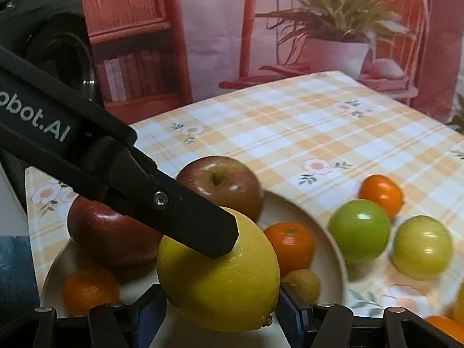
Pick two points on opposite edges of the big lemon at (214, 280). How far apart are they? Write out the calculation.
Actual size ≈ 4.7 cm
Endpoints: (171, 302), (274, 251)
Apparent size = sqrt((274 - 171)^2 + (302 - 251)^2) = 115 px
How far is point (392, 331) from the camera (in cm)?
7.4
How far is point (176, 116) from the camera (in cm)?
44.2
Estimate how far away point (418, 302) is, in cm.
18.9
